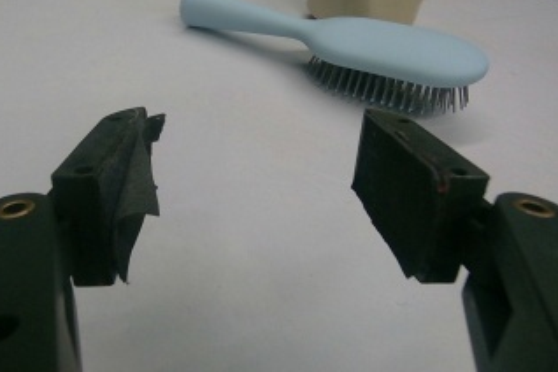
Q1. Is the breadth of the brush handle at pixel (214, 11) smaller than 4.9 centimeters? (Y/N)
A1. Y

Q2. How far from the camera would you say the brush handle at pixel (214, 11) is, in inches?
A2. 11.7

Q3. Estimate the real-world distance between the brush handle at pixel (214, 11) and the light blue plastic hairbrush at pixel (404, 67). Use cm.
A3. 14.8

